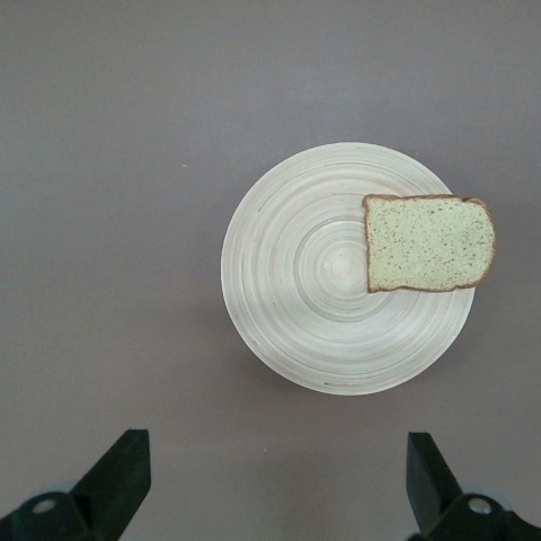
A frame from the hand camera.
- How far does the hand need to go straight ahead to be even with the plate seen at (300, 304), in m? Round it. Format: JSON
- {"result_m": 0.38}
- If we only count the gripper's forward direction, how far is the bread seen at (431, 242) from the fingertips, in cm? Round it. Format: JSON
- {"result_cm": 33}
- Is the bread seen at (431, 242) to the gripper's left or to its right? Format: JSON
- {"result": "right"}
